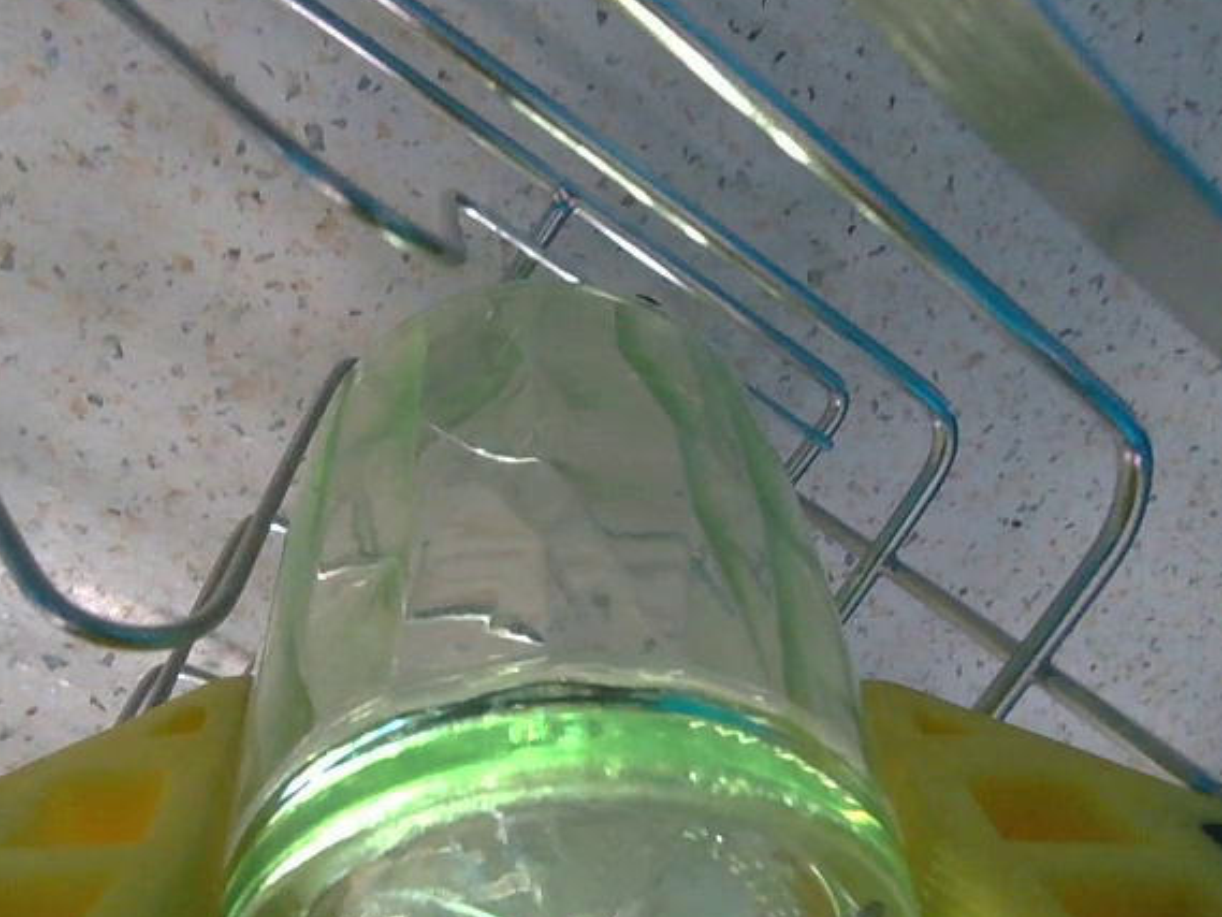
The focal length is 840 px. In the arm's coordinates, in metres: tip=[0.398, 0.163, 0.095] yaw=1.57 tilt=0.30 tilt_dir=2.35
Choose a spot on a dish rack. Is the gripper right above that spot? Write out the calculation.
Dish rack: at (553, 119)
Where the gripper would land: (565, 735)
Offset right in the picture ≈ 0.016 m
Offset up in the picture ≈ 0.072 m
Picture right, in the arm's axes = (cos(yaw), sin(yaw)) = (cos(1.57), sin(1.57)) = (0.001, 1.000)
Picture up, in the arm's axes = (-sin(yaw), cos(yaw)) = (-1.000, 0.001)
Move = offset right * picture right + offset up * picture up = 0.016 * (0.001, 1.000) + 0.072 * (-1.000, 0.001) = (-0.072, 0.016) m
Target = tip + move = (0.398, 0.163) + (-0.072, 0.016) = (0.326, 0.179) m
Distance to move = sqrt((-0.072)^2 + 0.016^2) = 0.074 m
Lined up (within 0.02 m)? 0.074 >= 0.02, so no
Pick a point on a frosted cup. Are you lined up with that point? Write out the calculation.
Frosted cup: at (557, 683)
Where the gripper would land: (565, 735)
Offset right in the picture ≈ -0.006 m
Offset up in the picture ≈ 0.023 m
Picture right, in the arm's axes = (cos(yaw), sin(yaw)) = (cos(1.57), sin(1.57)) = (0.001, 1.000)
Picture up, in the arm's axes = (-sin(yaw), cos(yaw)) = (-1.000, 0.001)
Move = offset right * picture right + offset up * picture up = -0.006 * (0.001, 1.000) + 0.023 * (-1.000, 0.001) = (-0.023, -0.006) m
Target = tip + move = (0.398, 0.163) + (-0.023, -0.006) = (0.375, 0.157) m
Distance to move = sqrt((-0.023)^2 + (-0.006)^2) = 0.024 m
Lined up (within 0.02 m)? 0.024 >= 0.02, so no
